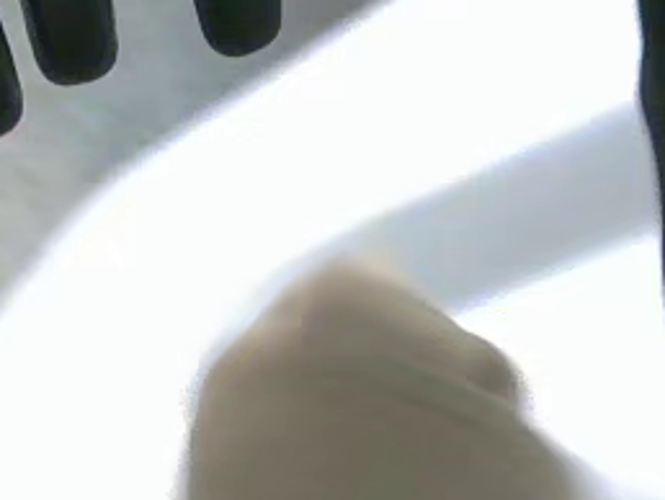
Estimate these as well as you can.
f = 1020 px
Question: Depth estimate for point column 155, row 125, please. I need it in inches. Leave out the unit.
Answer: 39.4

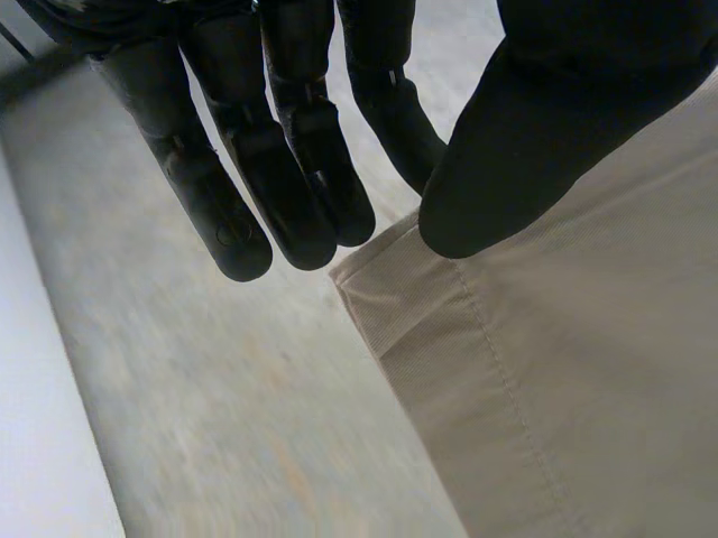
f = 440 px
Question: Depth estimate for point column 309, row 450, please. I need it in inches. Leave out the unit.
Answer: 22.7

